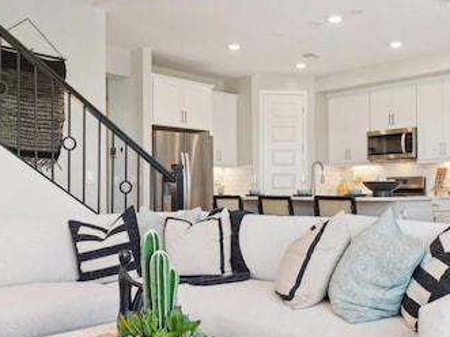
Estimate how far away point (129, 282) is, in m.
1.67
